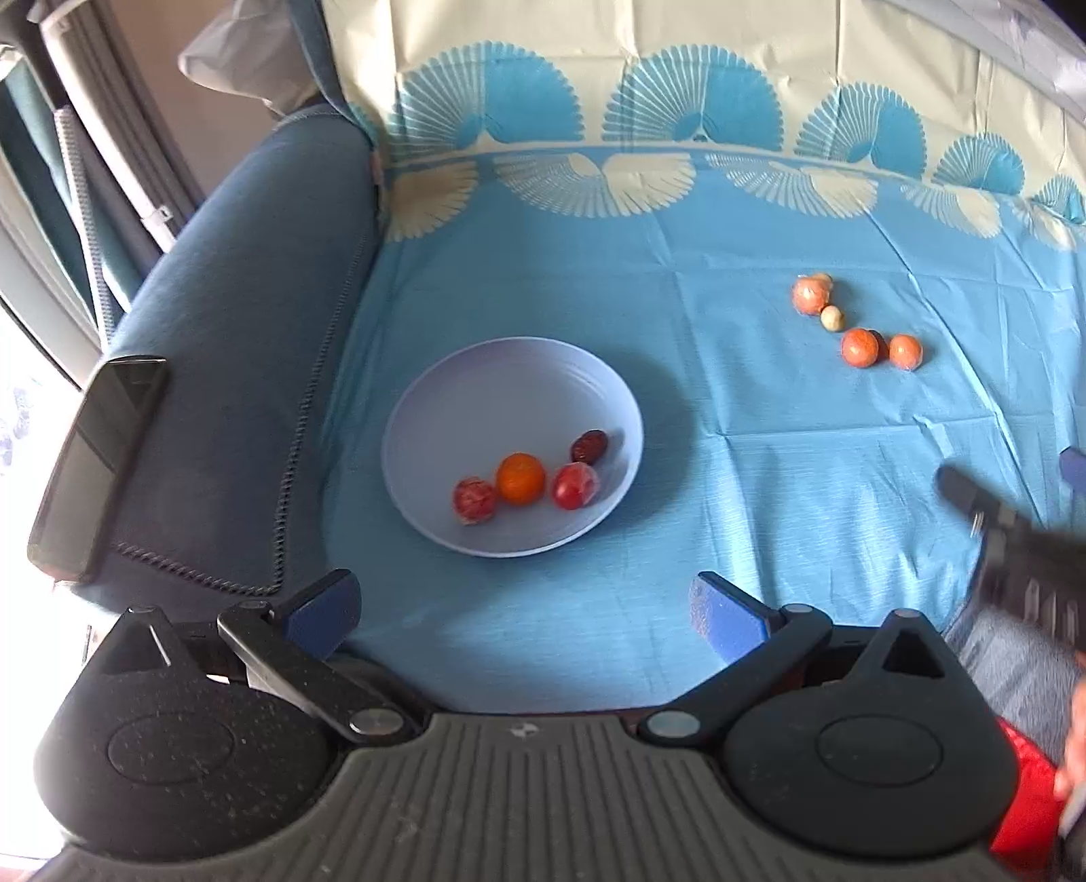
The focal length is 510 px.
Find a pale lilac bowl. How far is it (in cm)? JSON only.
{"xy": [421, 435], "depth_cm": 39.6}
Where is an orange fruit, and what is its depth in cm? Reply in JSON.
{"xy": [520, 479], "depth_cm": 35.2}
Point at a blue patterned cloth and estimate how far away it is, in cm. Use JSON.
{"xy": [747, 475], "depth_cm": 35.8}
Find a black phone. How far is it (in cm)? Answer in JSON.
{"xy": [96, 462], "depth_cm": 23.1}
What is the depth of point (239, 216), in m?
0.391
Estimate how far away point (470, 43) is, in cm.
48.4
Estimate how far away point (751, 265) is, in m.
0.485
